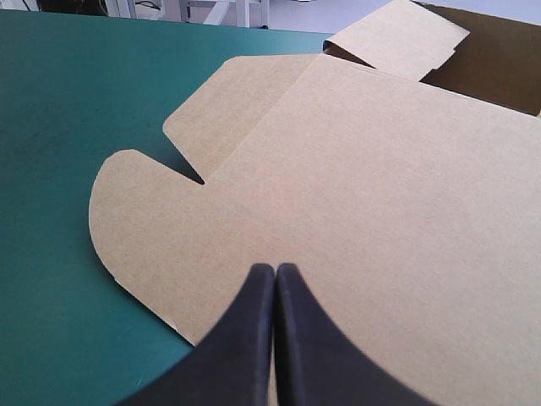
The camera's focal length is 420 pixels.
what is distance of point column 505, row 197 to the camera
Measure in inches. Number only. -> 11.6
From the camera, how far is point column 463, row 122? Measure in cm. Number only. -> 33.7
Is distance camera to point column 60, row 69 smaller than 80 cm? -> yes
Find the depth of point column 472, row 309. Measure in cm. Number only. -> 26.1
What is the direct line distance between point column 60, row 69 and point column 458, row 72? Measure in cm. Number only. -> 53.9
